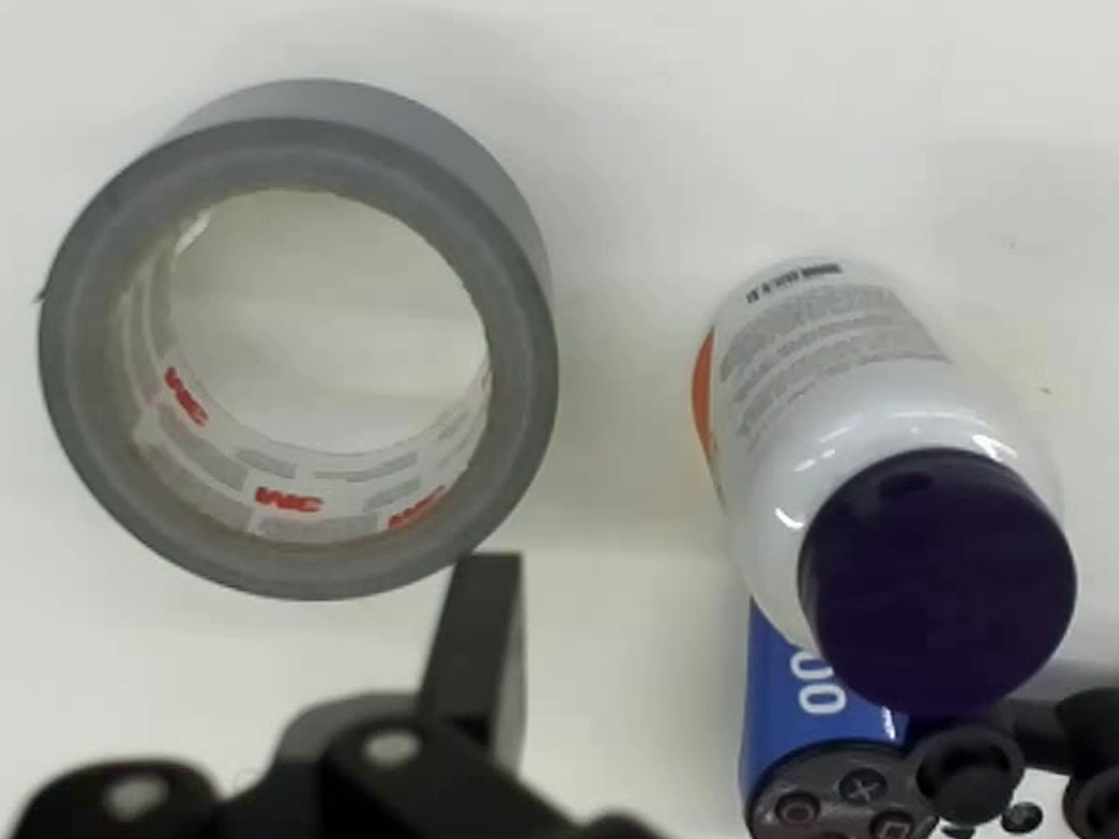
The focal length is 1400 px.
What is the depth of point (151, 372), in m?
0.307
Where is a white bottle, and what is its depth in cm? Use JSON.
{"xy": [885, 487], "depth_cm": 23.7}
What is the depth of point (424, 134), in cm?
28.3
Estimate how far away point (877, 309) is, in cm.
29.5
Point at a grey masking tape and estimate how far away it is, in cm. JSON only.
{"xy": [292, 519], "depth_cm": 30.7}
